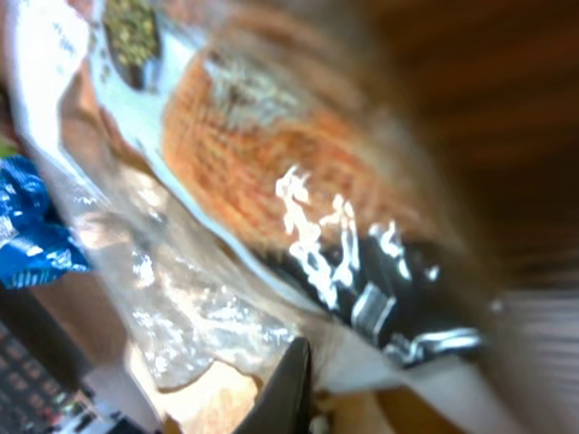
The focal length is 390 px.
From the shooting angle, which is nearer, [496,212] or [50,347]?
[496,212]

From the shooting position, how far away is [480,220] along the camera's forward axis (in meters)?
0.073

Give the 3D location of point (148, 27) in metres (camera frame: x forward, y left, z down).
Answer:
(0.100, 0.035, -0.048)

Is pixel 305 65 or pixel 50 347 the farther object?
pixel 50 347

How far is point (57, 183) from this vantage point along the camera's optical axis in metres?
0.175

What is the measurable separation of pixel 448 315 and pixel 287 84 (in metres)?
0.064

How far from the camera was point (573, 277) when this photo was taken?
0.220 ft

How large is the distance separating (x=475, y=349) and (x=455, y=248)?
0.029m

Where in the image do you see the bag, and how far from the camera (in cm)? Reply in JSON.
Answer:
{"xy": [297, 229], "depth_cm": 10.3}

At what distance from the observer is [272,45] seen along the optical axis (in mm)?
81

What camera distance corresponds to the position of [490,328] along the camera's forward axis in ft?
0.277

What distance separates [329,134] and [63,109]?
0.115m

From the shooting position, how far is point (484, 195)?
0.070 meters

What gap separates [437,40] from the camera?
61mm

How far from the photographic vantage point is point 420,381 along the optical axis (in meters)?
0.106

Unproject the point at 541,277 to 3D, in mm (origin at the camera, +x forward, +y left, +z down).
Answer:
(71, -48, 12)

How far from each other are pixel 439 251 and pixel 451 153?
0.89 inches

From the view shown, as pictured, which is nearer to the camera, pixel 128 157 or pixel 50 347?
pixel 128 157
